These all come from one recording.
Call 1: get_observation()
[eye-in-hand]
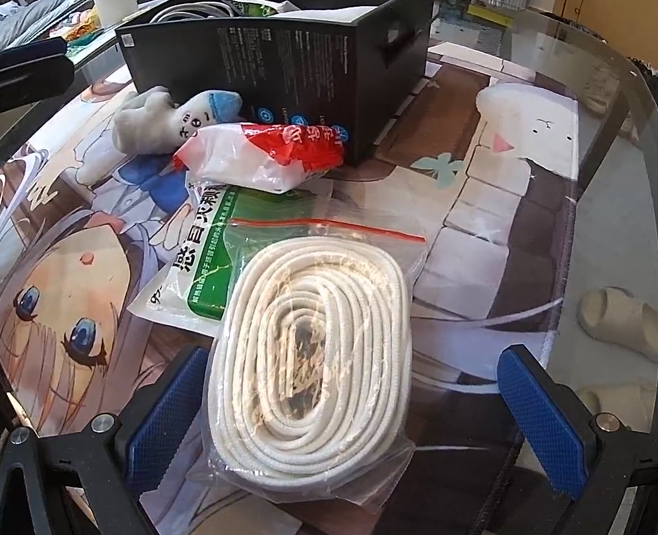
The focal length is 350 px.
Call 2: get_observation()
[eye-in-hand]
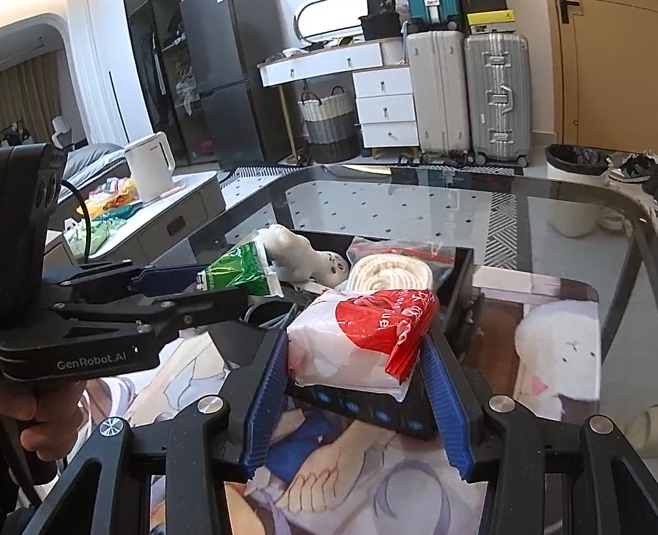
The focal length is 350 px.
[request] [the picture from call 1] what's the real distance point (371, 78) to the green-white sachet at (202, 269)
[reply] 10.8 centimetres.
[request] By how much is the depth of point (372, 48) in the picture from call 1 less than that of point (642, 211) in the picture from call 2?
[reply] 23.0 centimetres.
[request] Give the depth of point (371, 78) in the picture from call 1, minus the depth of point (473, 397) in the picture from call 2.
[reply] 6.0 centimetres.
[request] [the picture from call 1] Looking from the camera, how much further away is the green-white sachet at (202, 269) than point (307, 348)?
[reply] 2.4 centimetres.
